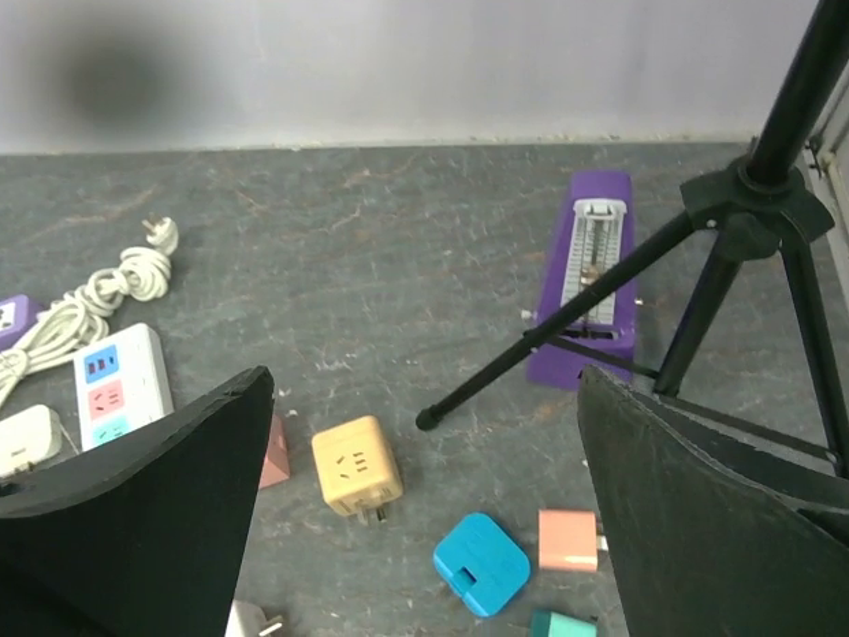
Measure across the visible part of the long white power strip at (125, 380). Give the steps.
Real size ≈ 8.3 cm
Opposite edges: (78, 401), (163, 365)
Apparent size = sqrt((163 - 78)^2 + (401 - 365)^2) = 92 px
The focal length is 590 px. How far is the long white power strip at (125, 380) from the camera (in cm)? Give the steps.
Distance = focal length * real size / apparent size = 590 * 8.3 / 92 = 53.2 cm
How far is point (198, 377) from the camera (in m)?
0.587
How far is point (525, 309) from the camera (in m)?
0.575
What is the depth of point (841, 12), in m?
0.217
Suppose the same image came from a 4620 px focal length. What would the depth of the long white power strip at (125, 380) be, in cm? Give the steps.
Distance = focal length * real size / apparent size = 4620 * 8.3 / 92 = 416.8 cm
